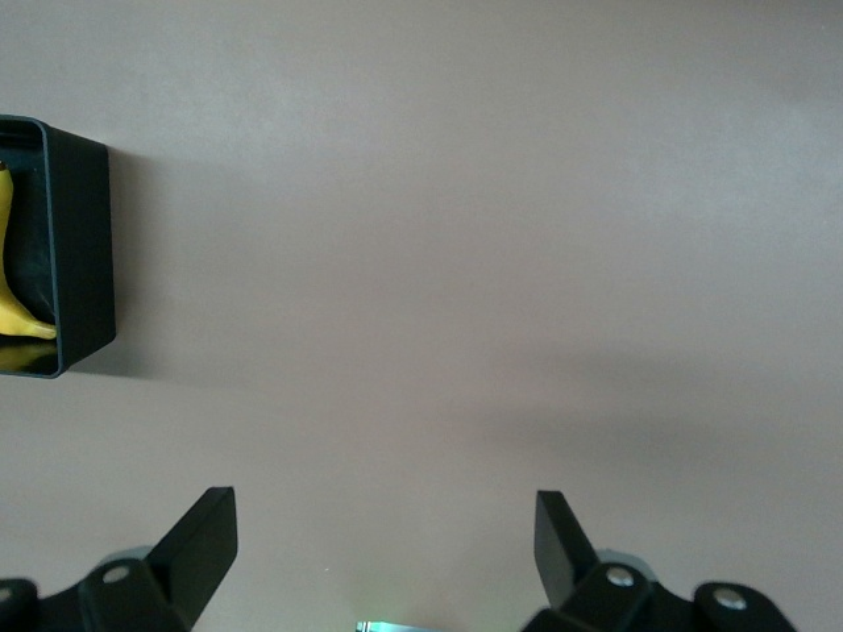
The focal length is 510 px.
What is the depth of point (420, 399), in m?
0.590
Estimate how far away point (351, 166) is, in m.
0.540
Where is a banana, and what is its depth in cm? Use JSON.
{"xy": [16, 319], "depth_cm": 53.8}
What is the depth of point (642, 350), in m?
0.574
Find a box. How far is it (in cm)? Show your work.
Location: (57, 253)
Endpoints: (57, 131), (57, 375)
Apparent size = 375 - 131 = 244 px
True size ≈ 22.5 cm
Depth = focal length · true size / apparent size = 510 · 22.5 / 244 = 47.0 cm
